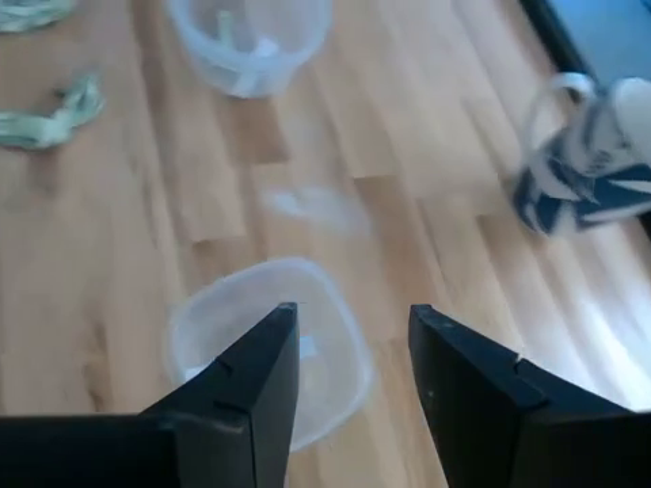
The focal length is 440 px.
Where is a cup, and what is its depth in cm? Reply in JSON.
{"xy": [628, 156], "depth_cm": 26.6}
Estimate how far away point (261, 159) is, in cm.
30.5
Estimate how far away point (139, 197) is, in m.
0.267
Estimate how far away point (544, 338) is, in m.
0.323
